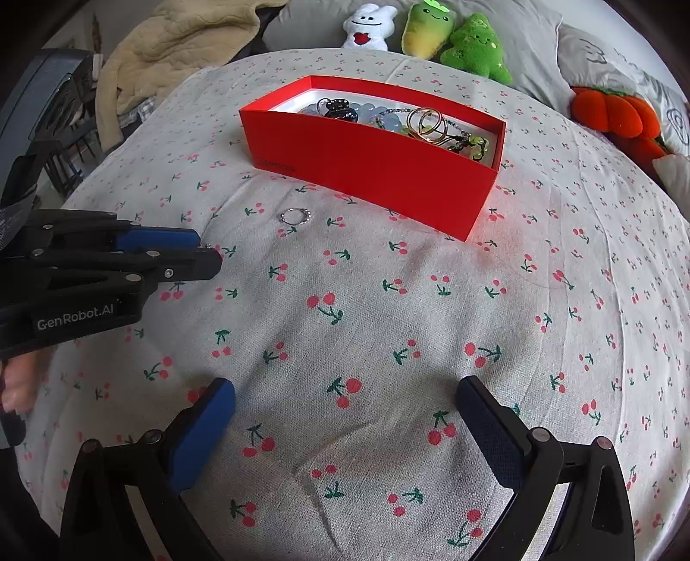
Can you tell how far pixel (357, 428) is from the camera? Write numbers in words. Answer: ten centimetres
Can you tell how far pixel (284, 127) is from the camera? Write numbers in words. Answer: fifteen centimetres
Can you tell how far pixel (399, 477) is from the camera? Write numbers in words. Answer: eight centimetres
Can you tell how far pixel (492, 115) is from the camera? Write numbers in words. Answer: twenty-four centimetres
